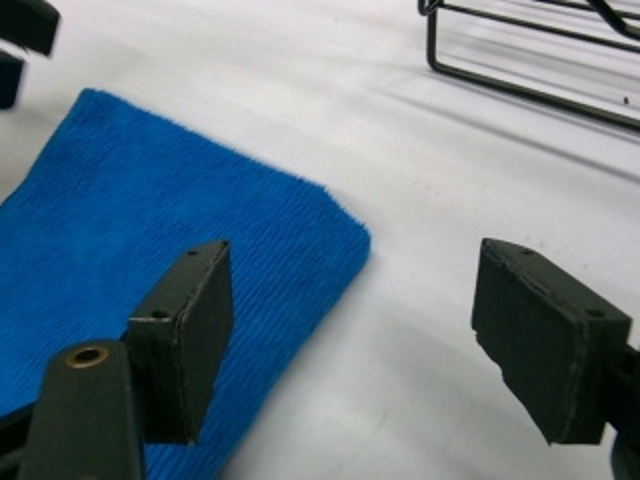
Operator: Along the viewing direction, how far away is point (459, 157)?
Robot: about 18.0 centimetres
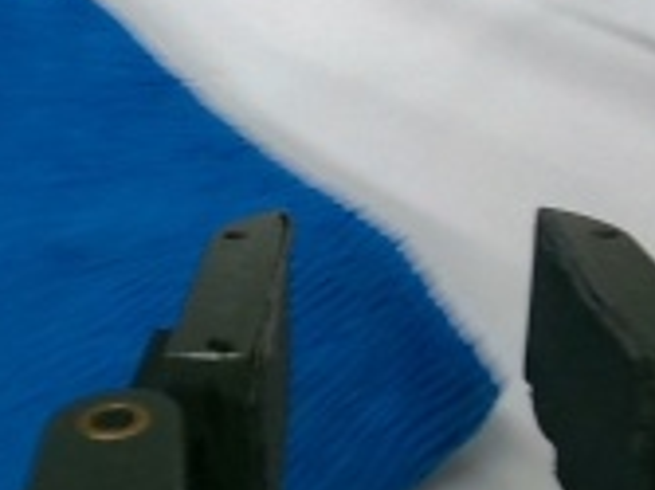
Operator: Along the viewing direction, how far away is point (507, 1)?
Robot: about 18.9 centimetres
